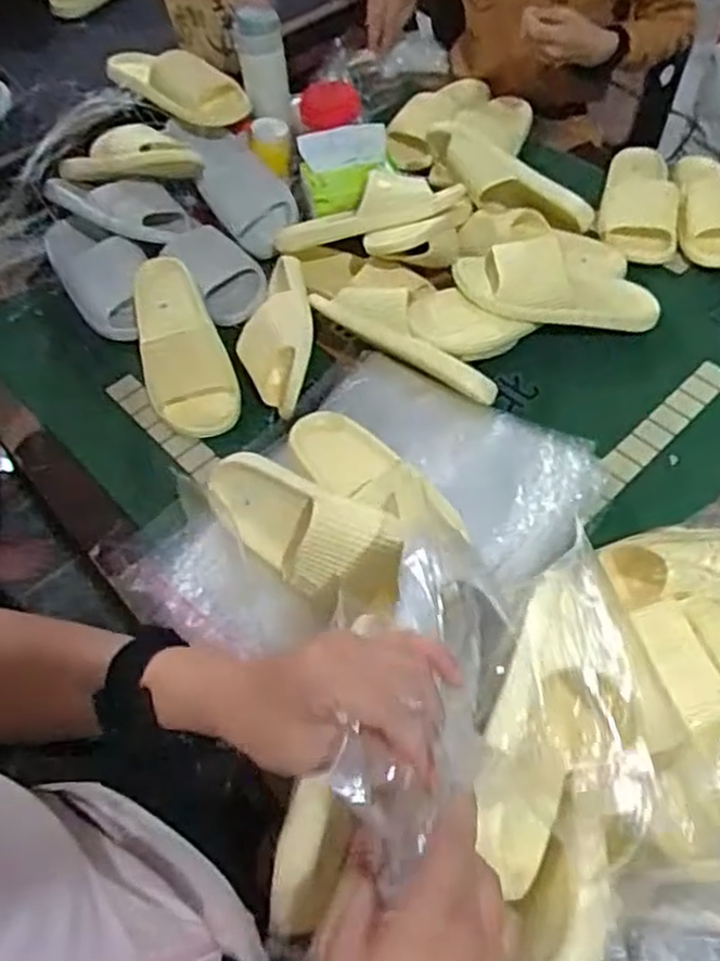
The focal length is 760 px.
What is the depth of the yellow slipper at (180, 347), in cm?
94.5
